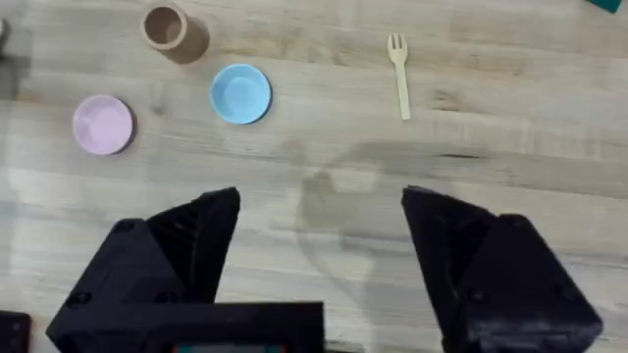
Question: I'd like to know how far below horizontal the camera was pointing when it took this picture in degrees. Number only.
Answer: 87

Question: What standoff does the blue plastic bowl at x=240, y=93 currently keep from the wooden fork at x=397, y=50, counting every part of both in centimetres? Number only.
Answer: 16.1

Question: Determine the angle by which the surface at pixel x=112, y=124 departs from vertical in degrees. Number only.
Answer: 88

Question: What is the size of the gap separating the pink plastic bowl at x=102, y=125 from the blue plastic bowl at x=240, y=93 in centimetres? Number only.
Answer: 10.6

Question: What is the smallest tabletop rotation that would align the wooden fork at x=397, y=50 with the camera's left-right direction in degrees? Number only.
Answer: 88

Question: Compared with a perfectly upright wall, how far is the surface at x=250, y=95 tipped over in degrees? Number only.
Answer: 84

